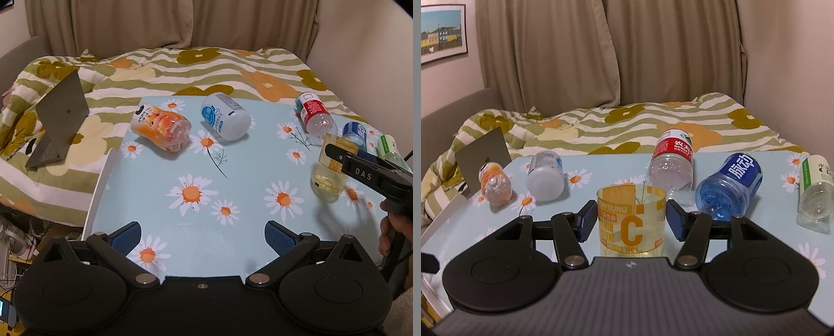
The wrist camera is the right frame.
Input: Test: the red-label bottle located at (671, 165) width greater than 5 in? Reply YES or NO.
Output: NO
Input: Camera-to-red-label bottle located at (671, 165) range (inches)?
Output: 9.3 in
